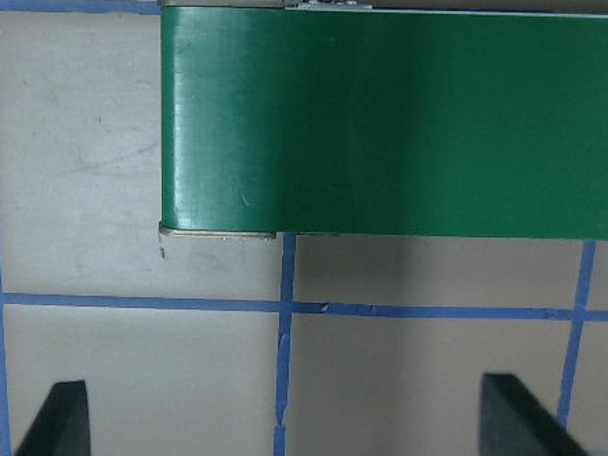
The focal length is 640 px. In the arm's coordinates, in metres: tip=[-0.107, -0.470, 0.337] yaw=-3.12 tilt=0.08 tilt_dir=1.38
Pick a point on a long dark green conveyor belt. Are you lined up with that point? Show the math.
Long dark green conveyor belt: at (377, 123)
Going straight down, the gripper lands at: (256, 170)
Gap right in the picture ≈ 0.081 m
Gap up in the picture ≈ 0.030 m
Picture right, in the arm's axes = (cos(yaw), sin(yaw)) = (cos(-3.12), sin(-3.12)) = (-1.000, -0.022)
Picture up, in the arm's axes = (-sin(yaw), cos(yaw)) = (0.022, -1.000)
Move = gap right × picture right + gap up × picture up = 0.081 × (-1.000, -0.022) + 0.030 × (0.022, -1.000) = (-0.080, -0.032) m
New position = tip + move = (-0.107, -0.470) + (-0.080, -0.032) = (-0.187, -0.502) m
Length of the move = √((-0.080)² + (-0.032)²) = 0.086 m
Lined up (within 0.02 m)? 0.086 ≥ 0.02, so no
